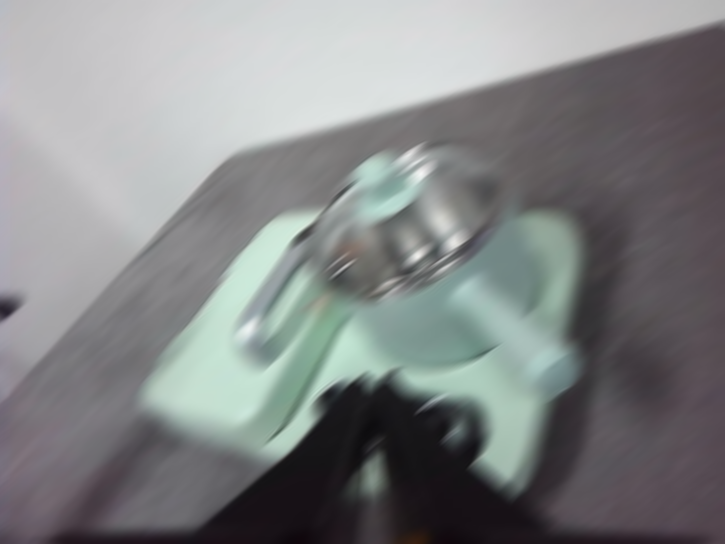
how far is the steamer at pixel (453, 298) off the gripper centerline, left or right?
right 2.0 in

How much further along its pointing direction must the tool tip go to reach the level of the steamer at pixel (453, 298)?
7.4 in

